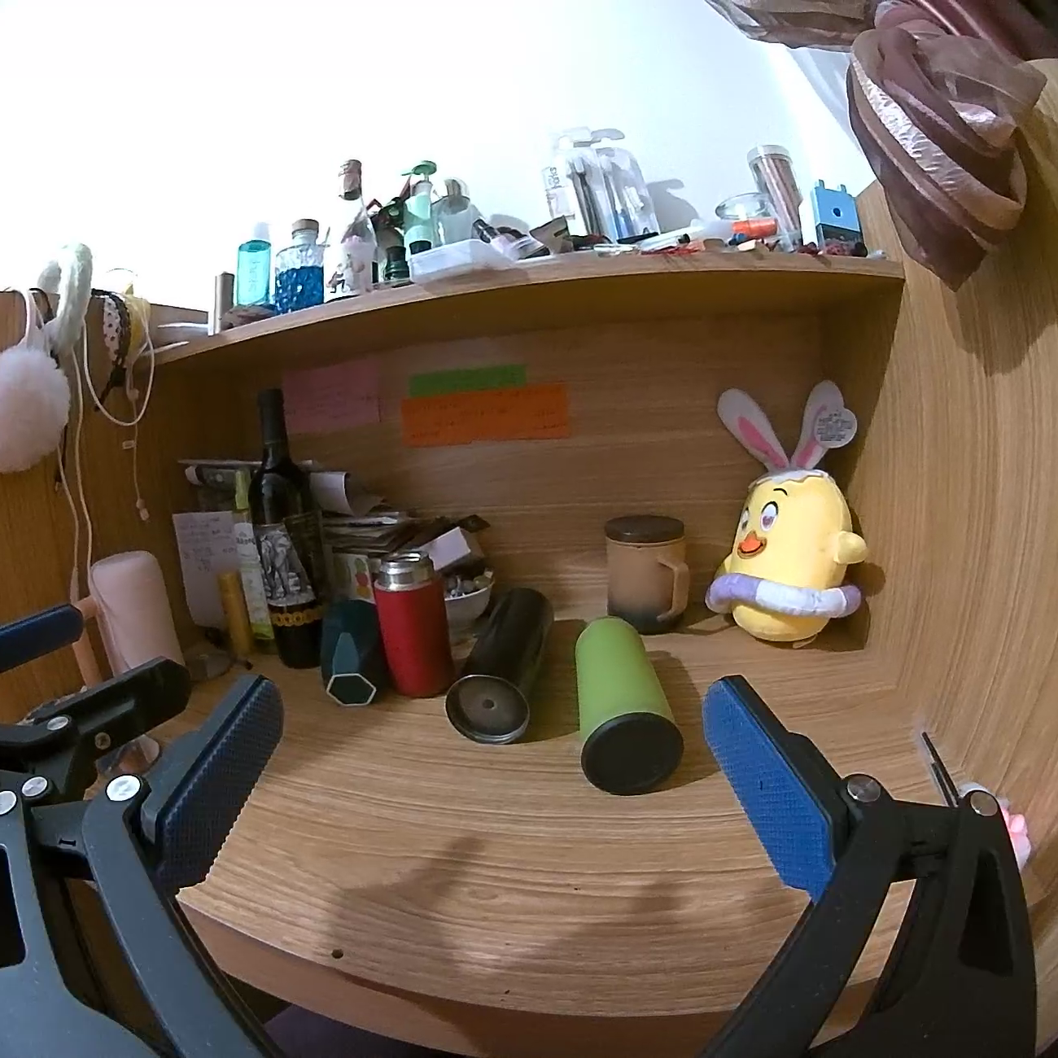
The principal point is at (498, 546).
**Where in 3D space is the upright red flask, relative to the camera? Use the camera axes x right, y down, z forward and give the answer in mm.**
(-66, 70, 424)

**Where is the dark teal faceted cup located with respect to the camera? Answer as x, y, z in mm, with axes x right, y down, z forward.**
(-125, 98, 429)

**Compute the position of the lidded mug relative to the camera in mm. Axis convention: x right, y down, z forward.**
(159, 33, 503)

